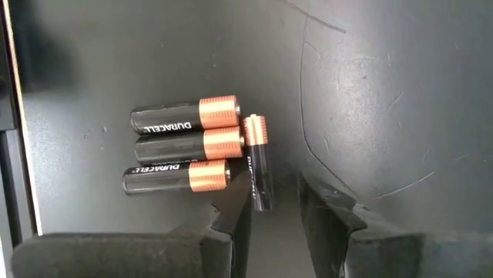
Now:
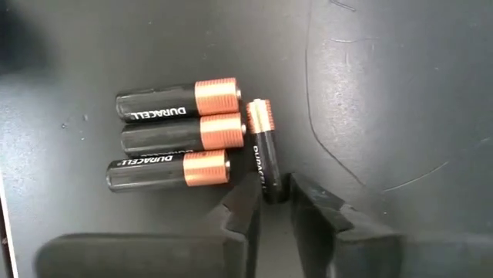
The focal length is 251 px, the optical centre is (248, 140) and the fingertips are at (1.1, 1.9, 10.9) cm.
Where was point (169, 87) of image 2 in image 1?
[177, 104]
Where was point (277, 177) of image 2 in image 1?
[266, 186]
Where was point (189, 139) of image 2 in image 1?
[193, 150]
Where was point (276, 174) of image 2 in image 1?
[266, 182]
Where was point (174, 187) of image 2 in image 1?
[181, 192]
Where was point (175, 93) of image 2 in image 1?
[182, 109]
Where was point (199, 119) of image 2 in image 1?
[203, 132]
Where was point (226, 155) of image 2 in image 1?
[227, 164]
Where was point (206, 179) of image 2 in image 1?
[208, 185]
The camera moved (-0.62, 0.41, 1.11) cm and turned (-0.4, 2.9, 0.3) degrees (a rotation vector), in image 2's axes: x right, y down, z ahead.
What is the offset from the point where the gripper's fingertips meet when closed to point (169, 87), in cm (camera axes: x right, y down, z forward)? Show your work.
Match in image 1: (177, 104)
Lens distortion: small
With the camera's turn undone = (177, 104) rotated by (0.4, -2.9, -0.3) degrees = (163, 102)
Shift in y = 102 - 87 = 15 px
Pixels from centre = 102 - 140 = -38 px
Depth = (focal length * move down - pixels from centre * move ahead) / shift = (251 * 0.41 - (-38) * 1.11) / 15 = (102.91 - (-42.18)) / 15 = 145.09 / 15 = 9.7 cm
Right of the camera = (x - centre x) * depth / focal length = (169 - 248) * 9.7 / 251 = -3.1 cm
Down from the camera = (y - centre y) * depth / focal length = (87 - 140) * 9.7 / 251 = -2.0 cm
Offset = (right, down, depth) - fingertips = (-3.1, -2.0, 9.7) - (1.1, 1.9, 10.9) = (-4.2, -3.9, -1.2) cm
If I closed now, would that point be between the fingertips? no
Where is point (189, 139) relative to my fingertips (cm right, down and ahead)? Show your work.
Match in image 1: (193, 150)
Lens distortion: small
With the camera's turn undone = (193, 150) rotated by (0.4, -2.9, -0.3) degrees = (180, 149)
Shift in y = 149 - 139 = 10 px
Pixels from centre = 149 - 140 = 9 px
Depth = (focal length * move down - pixels from centre * move ahead) / shift = (251 * 0.41 - 9 * 1.11) / 10 = (102.91 - 9.99) / 10 = 92.92 / 10 = 9.3 cm
Right of the camera = (x - centre x) * depth / focal length = (189 - 248) * 9.3 / 251 = -2.2 cm
Down from the camera = (y - centre y) * depth / focal length = (139 - 140) * 9.3 / 251 = 0.0 cm
Offset = (right, down, depth) - fingertips = (-2.2, 0.0, 9.3) - (1.1, 1.9, 10.9) = (-3.3, -1.9, -1.6) cm
If I closed now, would that point be between the fingertips? no
